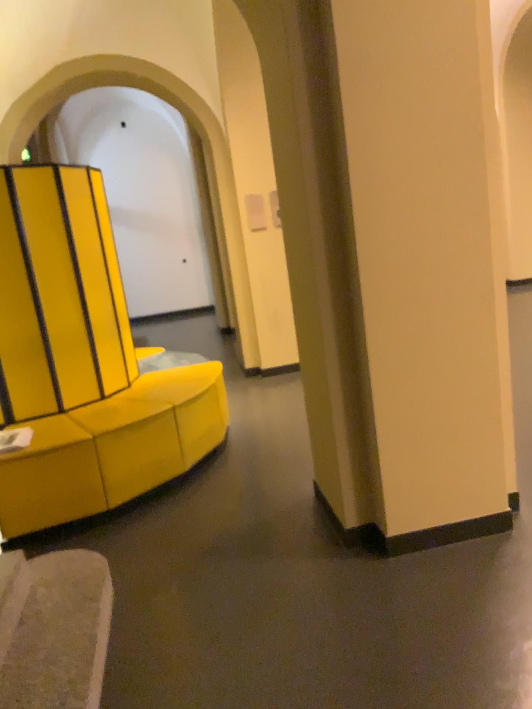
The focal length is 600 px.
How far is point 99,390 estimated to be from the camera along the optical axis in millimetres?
3816

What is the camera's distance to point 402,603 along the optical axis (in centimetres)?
217

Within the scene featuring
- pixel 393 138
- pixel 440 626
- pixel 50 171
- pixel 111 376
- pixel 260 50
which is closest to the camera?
pixel 440 626

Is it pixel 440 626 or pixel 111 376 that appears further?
pixel 111 376

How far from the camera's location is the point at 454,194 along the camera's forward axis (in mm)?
2264

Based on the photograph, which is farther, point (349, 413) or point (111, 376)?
point (111, 376)

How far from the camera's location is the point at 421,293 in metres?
2.31

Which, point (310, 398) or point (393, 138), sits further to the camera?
point (310, 398)

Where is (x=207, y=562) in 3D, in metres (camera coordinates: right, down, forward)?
(-0.25, 0.94, 2.61)

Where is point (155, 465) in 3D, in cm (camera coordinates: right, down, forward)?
(-62, 67, 336)

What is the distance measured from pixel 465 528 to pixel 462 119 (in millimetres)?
1655

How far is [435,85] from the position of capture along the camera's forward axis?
2174 millimetres

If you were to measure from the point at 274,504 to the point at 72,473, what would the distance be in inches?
41.3

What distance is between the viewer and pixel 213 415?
377 cm

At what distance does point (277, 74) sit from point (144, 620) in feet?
7.24

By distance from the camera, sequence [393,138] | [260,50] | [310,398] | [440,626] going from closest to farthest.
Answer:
[440,626] → [393,138] → [260,50] → [310,398]

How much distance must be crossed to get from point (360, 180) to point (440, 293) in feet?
1.78

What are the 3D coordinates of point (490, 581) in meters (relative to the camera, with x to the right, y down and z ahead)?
(0.84, 0.88, 2.23)

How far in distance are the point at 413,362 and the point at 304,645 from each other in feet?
3.63

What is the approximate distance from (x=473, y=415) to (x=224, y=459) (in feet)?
5.89

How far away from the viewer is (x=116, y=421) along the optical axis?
10.5 ft

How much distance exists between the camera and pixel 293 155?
2389 mm

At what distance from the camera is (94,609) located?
2148mm
